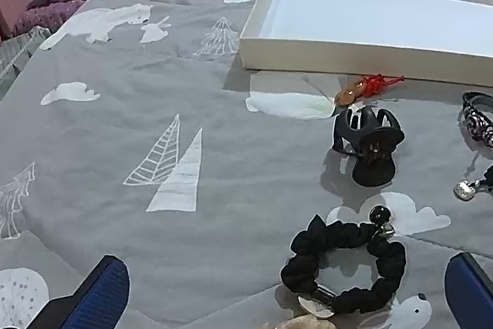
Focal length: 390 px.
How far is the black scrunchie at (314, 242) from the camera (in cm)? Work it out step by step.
Physical size ~ 6.5 cm
Opposite edges: (295, 237), (397, 290)
Size in the image = sqrt((397 - 295)**2 + (290 - 237)**2) = 115 px
Depth = focal length * physical size / size in the image = 390 * 6.5 / 115 = 22.0 cm
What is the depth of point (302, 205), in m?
0.25
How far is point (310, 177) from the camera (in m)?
0.27
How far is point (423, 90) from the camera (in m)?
0.33
